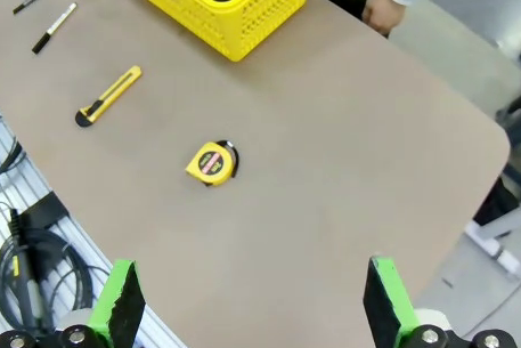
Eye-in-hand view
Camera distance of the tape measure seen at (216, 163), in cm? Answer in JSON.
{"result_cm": 61.1}
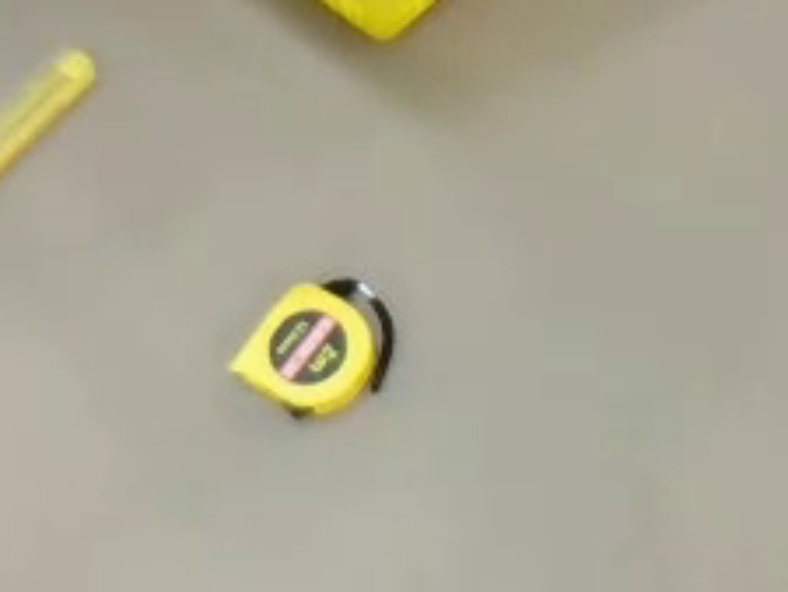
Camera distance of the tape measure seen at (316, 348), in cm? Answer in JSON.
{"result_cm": 61.7}
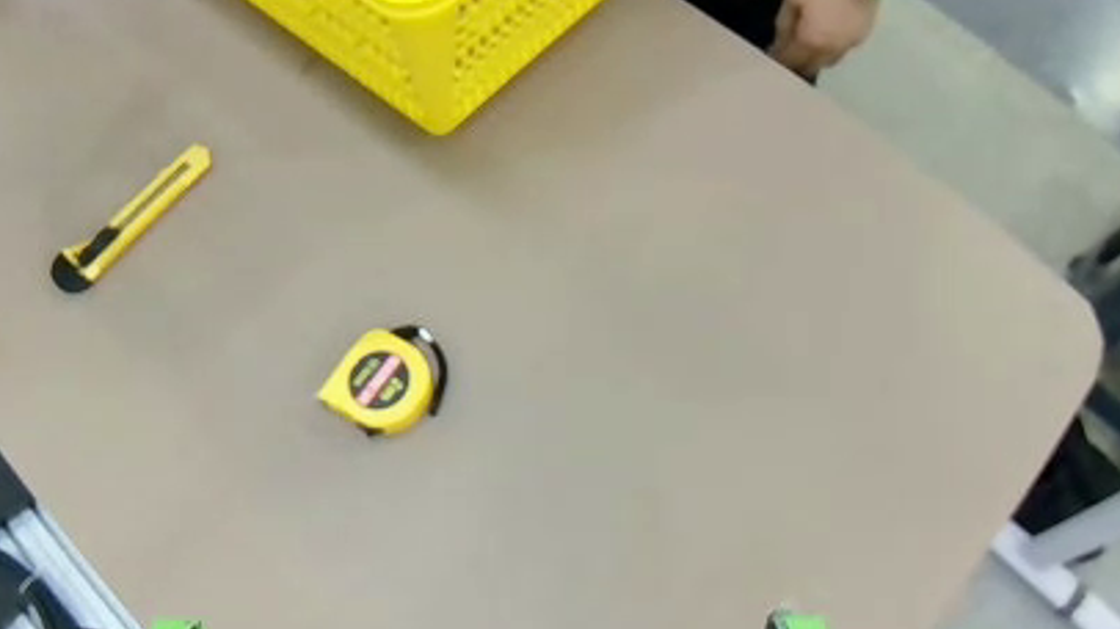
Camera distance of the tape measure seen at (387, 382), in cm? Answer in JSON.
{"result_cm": 61.1}
